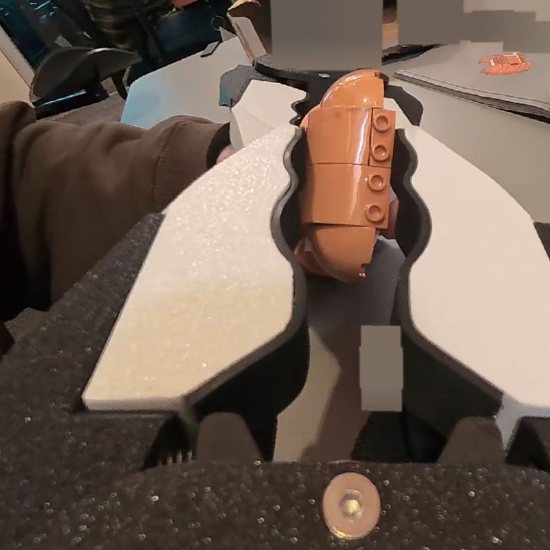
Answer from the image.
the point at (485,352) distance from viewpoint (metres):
0.070
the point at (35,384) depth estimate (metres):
0.075
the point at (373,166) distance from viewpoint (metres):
0.124
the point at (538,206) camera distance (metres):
0.262
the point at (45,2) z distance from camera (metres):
3.993
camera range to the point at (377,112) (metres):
0.123
